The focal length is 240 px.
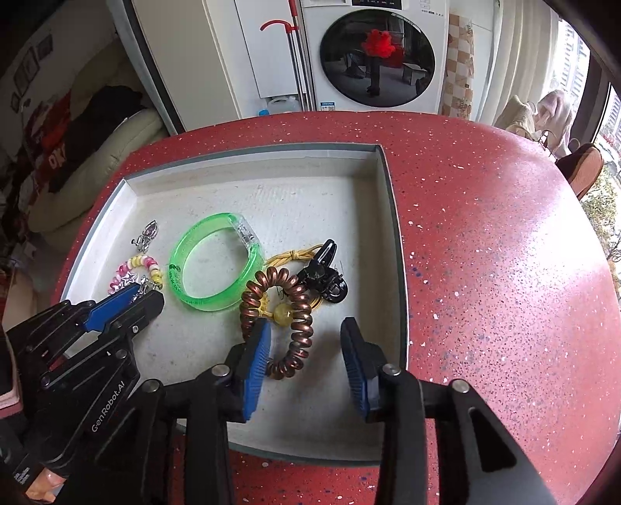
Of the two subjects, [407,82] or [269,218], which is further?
[407,82]

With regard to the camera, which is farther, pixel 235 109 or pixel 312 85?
pixel 312 85

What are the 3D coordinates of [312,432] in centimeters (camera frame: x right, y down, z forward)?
(0.4, 9.2, 10.8)

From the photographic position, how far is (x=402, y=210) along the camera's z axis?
6.91 inches

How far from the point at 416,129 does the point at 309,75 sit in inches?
32.51

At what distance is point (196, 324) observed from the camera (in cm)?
14.7

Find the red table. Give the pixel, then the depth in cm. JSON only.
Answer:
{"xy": [504, 272], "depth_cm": 13.6}

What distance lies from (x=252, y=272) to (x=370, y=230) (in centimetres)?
8.7

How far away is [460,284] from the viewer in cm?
13.9

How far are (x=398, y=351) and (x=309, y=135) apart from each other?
241mm

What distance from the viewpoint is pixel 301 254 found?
159mm

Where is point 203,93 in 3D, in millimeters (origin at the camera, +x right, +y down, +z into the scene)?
(-365, -622, 641)

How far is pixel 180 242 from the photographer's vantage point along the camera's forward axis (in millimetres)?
167

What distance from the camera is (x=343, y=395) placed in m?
0.12

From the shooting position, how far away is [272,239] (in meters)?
0.17

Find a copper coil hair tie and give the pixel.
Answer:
[302,310]

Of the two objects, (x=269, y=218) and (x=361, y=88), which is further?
(x=361, y=88)

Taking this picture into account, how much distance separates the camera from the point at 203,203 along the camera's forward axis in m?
0.21

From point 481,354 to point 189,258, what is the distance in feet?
0.73

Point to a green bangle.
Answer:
[209,303]

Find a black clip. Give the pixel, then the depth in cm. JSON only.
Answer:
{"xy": [322, 278], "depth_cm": 13.3}
